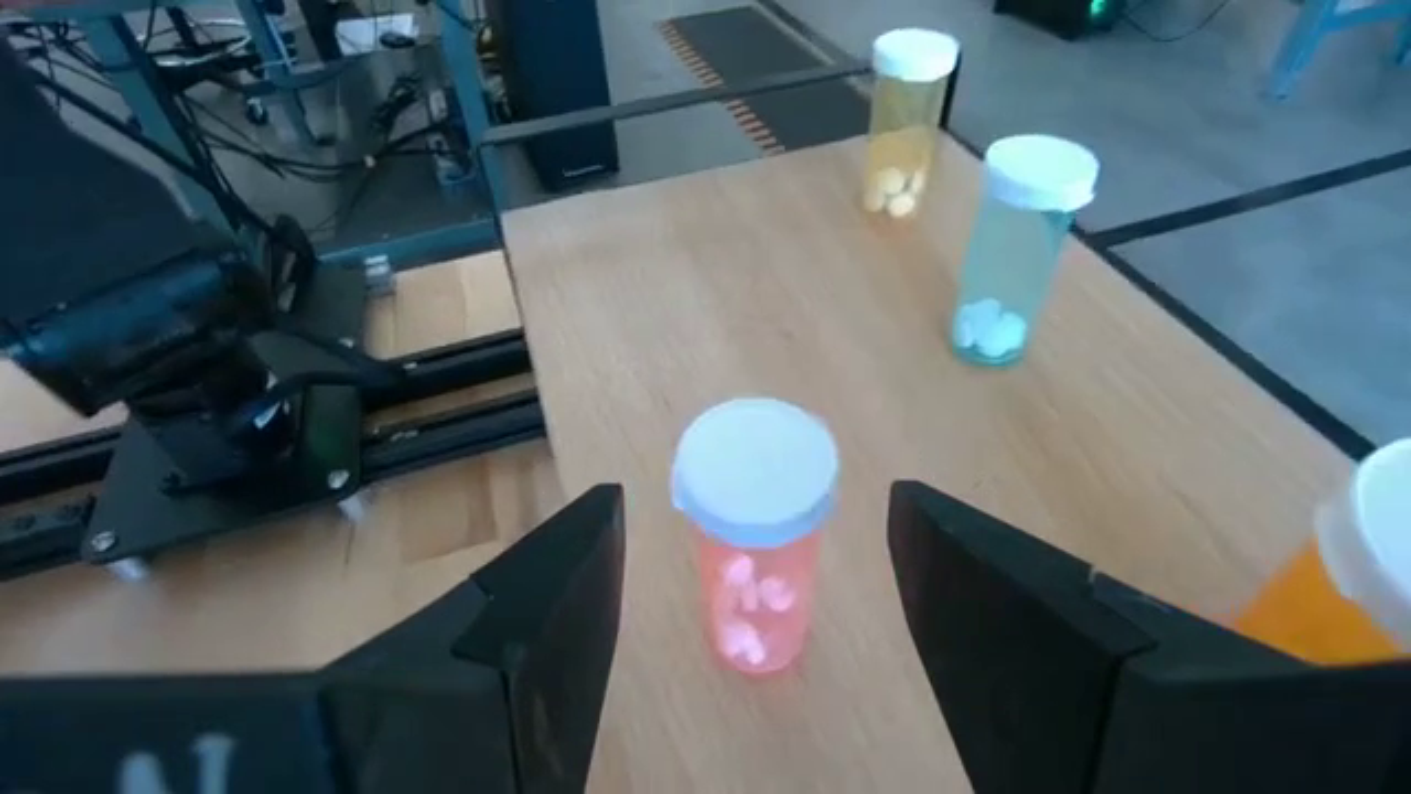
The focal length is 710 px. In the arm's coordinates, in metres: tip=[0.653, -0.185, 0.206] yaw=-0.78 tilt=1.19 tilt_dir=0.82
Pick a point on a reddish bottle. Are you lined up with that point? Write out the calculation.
Reddish bottle: at (752, 561)
Where the gripper would land if it went straight down: (771, 558)
Error right in the picture ~ -0.004 m
Error up in the picture ~ 0.004 m
Picture right, in the arm's axes = (cos(yaw), sin(yaw)) = (cos(-0.78), sin(-0.78)) = (0.711, -0.703)
Picture up, in the arm's axes = (-sin(yaw), cos(yaw)) = (0.703, 0.711)
Move = error right * picture right + error up * picture up = -0.004 * (0.711, -0.703) + 0.004 * (0.703, 0.711) = (0.000, 0.006) m
Target = tip + move = (0.653, -0.185) + (0.000, 0.006) = (0.653, -0.179) m
Distance to move = sqrt(0.000**2 + 0.006**2) = 0.006 m
Lined up (within 0.02 m)? 0.006 < 0.02, so yes
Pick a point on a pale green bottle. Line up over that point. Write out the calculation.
Pale green bottle: at (1013, 250)
Where the gripper would land if it went straight down: (771, 558)
Error right in the picture ~ 0.072 m
Error up in the picture ~ 0.098 m
Picture right, in the arm's axes = (cos(yaw), sin(yaw)) = (cos(-0.78), sin(-0.78)) = (0.711, -0.703)
Picture up, in the arm's axes = (-sin(yaw), cos(yaw)) = (0.703, 0.711)
Move = error right * picture right + error up * picture up = 0.072 * (0.711, -0.703) + 0.098 * (0.703, 0.711) = (0.120, 0.019) m
Target = tip + move = (0.653, -0.185) + (0.120, 0.019) = (0.773, -0.166) m
Distance to move = sqrt(0.120**2 + 0.019**2) = 0.121 m
Lined up before the move (within 0.02 m)? 0.121 >= 0.02, so no
